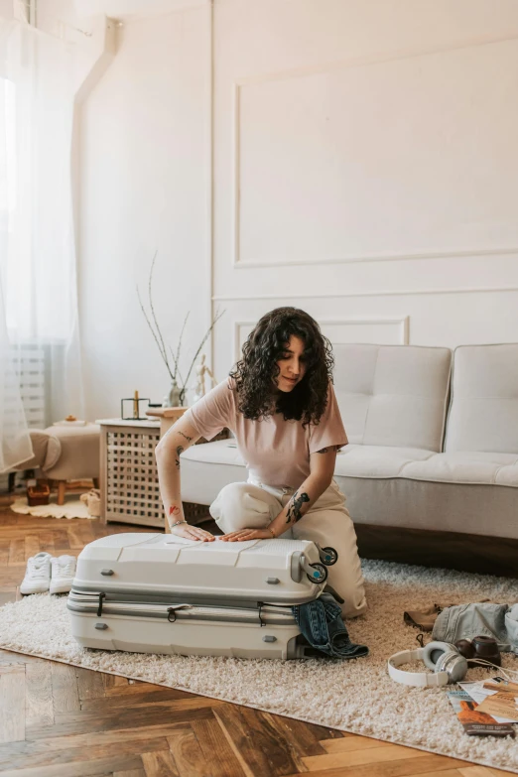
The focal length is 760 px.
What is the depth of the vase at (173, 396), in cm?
360.9
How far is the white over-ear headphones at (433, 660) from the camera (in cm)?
168.6
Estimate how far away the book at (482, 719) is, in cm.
148.5
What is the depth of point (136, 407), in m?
3.65
